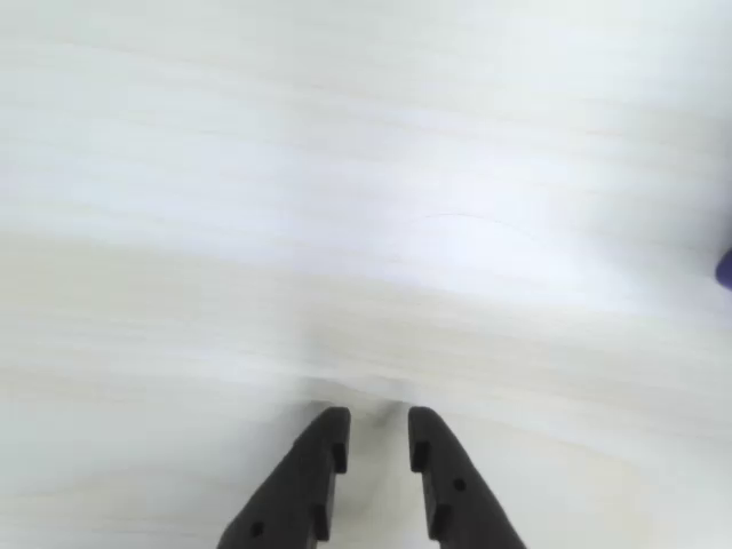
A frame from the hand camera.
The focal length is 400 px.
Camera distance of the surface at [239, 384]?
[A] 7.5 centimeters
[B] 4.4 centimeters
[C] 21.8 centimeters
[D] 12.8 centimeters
D
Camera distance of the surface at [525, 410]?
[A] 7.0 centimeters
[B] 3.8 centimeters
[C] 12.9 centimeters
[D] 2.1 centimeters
C
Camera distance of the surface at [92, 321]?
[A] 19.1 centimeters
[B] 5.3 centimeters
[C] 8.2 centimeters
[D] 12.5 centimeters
D
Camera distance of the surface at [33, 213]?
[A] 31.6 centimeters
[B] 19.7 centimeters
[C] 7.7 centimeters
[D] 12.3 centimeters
D
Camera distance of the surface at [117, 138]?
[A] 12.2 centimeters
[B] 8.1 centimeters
A
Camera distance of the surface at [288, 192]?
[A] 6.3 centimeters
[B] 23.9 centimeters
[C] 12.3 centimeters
C
